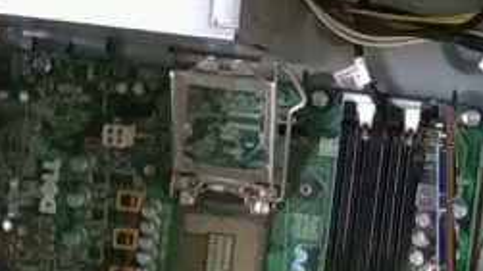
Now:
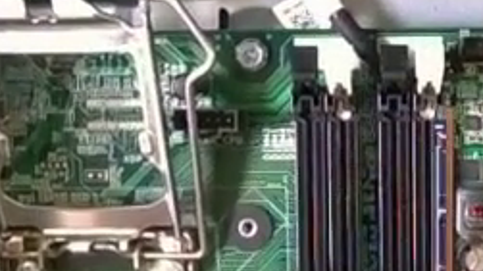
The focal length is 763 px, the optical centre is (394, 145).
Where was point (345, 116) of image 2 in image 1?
[365, 138]
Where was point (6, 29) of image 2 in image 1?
[203, 74]
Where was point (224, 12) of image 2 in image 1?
[306, 72]
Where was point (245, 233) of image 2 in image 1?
[303, 192]
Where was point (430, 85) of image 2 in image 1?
[411, 128]
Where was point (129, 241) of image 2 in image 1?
[244, 188]
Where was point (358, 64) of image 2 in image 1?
[376, 111]
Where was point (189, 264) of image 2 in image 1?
[273, 204]
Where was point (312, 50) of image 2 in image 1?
[354, 103]
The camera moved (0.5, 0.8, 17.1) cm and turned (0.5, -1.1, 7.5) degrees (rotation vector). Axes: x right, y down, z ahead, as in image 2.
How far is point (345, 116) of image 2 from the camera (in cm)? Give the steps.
Same point in image 1: (365, 138)
Lens distortion: small
Corrected for the turn = (365, 138) rotated by (-0.5, 1.1, -7.5) degrees = (379, 148)
Parallax in x = 379 - 345 = 34 px
Pixels from centre = 379 - 394 = -15 px
Depth = (focal length * move right - pixels from centre * move ahead) / parallax = (763 * 0.5 - (-15) * 17.1) / 34 = (381.5 - (-256.5)) / 34 = 638 / 34 = 18.8 cm
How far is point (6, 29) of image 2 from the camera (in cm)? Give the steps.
Same point in image 1: (203, 74)
Lens distortion: small
Corrected for the turn = (203, 74) rotated by (-0.5, 1.1, -7.5) degrees = (211, 105)
Parallax in x = 211 - 6 = 205 px
Pixels from centre = 211 - 394 = -183 px
Depth = (focal length * move right - pixels from centre * move ahead) / parallax = (763 * 0.5 - (-183) * 17.1) / 205 = (381.5 - (-3129.3)) / 205 = 3510.8 / 205 = 17.1 cm
